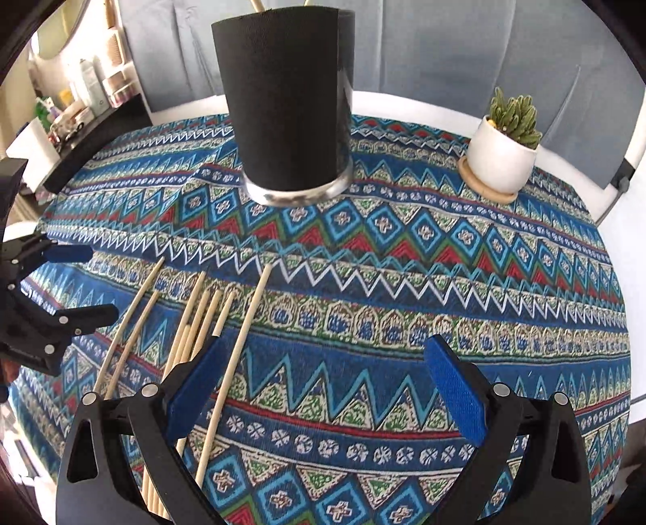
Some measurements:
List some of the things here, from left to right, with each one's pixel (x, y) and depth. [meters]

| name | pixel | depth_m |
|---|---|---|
| wooden stick | [138, 328] | 0.151 |
| wooden stick | [183, 356] | 0.141 |
| wooden stick | [185, 317] | 0.155 |
| wooden stick | [202, 334] | 0.150 |
| wooden stick | [223, 316] | 0.156 |
| black cylindrical container | [286, 74] | 0.120 |
| patterned blue tablecloth | [334, 414] | 0.126 |
| round wooden coaster | [469, 178] | 0.228 |
| white plant pot | [504, 164] | 0.185 |

